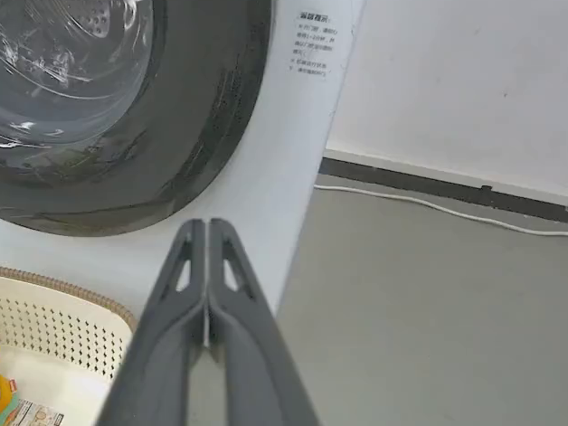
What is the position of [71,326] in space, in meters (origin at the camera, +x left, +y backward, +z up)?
(0.276, -0.541, -0.150)

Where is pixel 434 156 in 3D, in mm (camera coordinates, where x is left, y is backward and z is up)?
(-303, -989, 119)

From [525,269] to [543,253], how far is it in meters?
0.076

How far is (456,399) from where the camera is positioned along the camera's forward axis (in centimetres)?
68.5

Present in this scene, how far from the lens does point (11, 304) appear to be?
53.0 centimetres

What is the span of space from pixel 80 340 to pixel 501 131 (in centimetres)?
85.0

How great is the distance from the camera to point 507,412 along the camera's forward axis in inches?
26.97

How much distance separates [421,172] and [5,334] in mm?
842

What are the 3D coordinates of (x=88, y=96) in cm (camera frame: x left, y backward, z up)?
(20.6, -43.8, 12.5)

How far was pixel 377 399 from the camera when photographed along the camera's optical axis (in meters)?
0.659

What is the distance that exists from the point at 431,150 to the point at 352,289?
0.365 meters

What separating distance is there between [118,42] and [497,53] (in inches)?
27.66

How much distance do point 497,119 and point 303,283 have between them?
493 mm

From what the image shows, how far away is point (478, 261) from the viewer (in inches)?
36.16

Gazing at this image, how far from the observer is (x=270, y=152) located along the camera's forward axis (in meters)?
0.409

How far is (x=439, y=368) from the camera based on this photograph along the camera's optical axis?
71.8cm

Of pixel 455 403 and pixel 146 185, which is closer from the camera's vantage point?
pixel 146 185

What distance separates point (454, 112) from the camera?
0.926 meters

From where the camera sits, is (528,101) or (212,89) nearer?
(212,89)

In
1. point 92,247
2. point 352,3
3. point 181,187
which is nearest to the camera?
point 352,3

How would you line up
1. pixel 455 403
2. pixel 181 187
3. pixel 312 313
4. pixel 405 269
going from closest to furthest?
pixel 181 187 → pixel 455 403 → pixel 312 313 → pixel 405 269

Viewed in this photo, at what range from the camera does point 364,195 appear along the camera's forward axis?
101.9 cm

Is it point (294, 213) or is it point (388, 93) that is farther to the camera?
point (388, 93)
